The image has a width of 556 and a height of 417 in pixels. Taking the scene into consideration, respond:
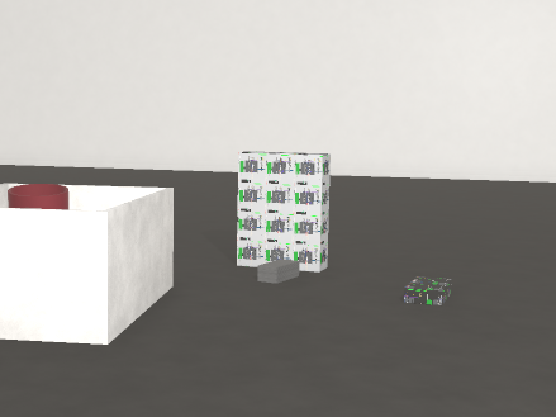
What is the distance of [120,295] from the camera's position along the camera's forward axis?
117.4 centimetres

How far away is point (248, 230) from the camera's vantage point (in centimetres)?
172.6

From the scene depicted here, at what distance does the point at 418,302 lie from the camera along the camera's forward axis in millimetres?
1420

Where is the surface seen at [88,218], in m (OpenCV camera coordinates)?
(-0.239, 0.013, 1.103)

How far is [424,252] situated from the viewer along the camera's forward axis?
6.476 ft

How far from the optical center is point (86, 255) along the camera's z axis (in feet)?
3.63

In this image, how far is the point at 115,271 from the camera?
114.5 centimetres

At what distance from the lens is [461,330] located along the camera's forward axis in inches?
49.18

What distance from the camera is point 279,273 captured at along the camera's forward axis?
157.1cm

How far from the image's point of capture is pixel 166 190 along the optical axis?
1439 mm

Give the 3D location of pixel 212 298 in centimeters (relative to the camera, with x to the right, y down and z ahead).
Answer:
(-10.6, 14.5, 142.1)

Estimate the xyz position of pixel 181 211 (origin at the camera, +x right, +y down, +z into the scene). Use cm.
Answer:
(-29.9, 0.8, 273.6)
